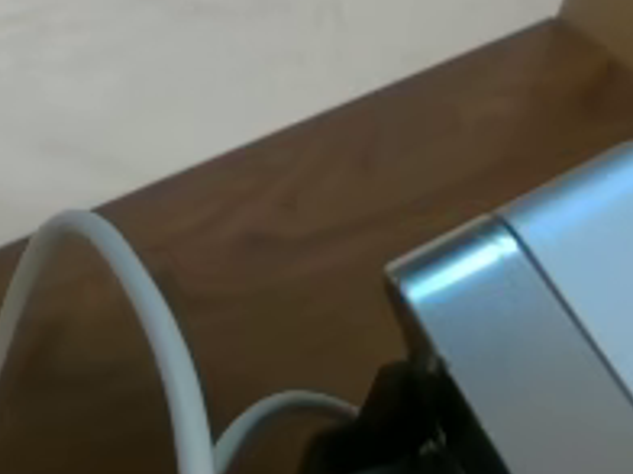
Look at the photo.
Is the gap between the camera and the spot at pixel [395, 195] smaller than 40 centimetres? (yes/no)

no

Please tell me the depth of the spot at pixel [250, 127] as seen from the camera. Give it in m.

0.708 metres

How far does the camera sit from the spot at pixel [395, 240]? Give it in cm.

68.1 centimetres

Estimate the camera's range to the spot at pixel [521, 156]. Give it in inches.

30.3 inches

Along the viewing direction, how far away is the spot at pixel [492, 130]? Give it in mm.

781 millimetres

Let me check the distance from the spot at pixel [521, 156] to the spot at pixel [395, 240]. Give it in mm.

142 millimetres

